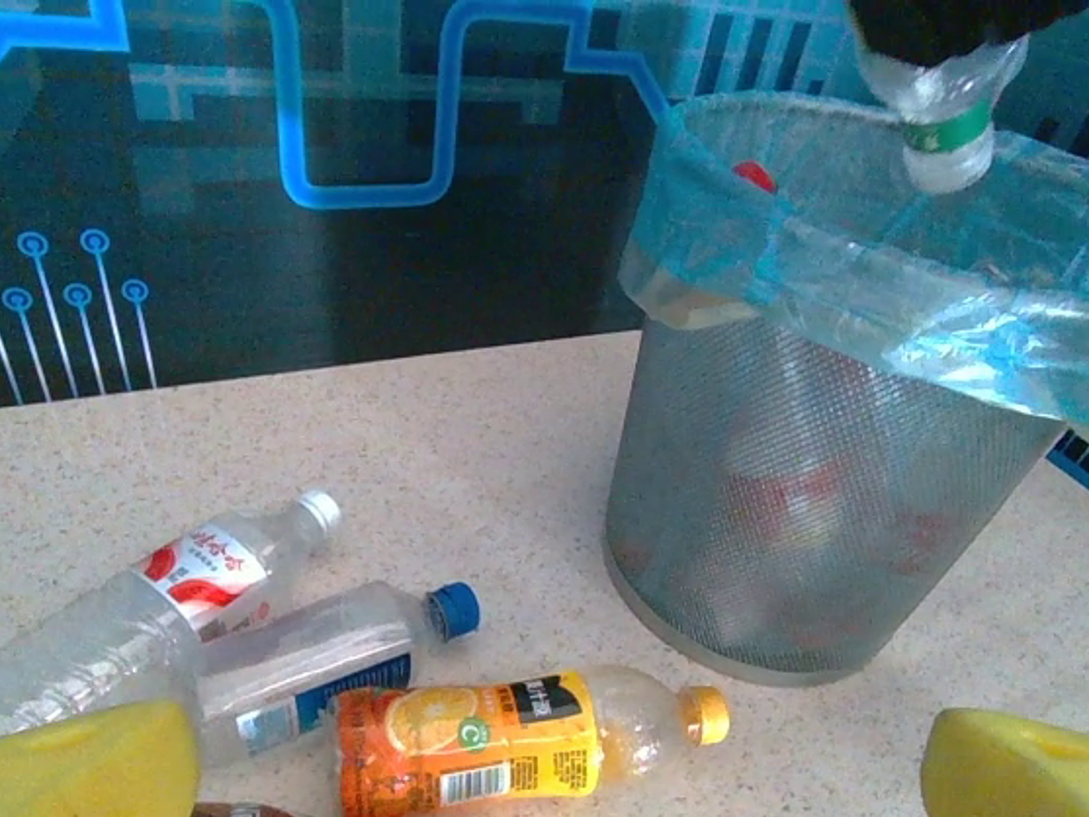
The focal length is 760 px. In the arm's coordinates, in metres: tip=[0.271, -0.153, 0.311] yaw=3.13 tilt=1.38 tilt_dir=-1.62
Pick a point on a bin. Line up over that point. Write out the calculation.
Bin: pixel (800, 530)
Where the gripper would land: below the image
Error right in the image ~ 0.152 m
Error up in the image ~ 0.230 m
Image right, in the arm's axes = (cos(yaw), sin(yaw)) = (cos(3.13), sin(3.13)) = (-1.000, 0.012)
Image up, in the arm's axes = (-sin(yaw), cos(yaw)) = (-0.012, -1.000)
Move = error right * image right + error up * image up = 0.152 * (-1.000, 0.012) + 0.230 * (-0.012, -1.000) = (-0.155, -0.228) m
Target = tip + move = (0.271, -0.153) + (-0.155, -0.228) = (0.116, -0.381) m
Distance to move = sqrt((-0.155)**2 + (-0.228)**2) = 0.276 m
Lined up before the move (within 0.02 m)? 0.276 >= 0.02, so no
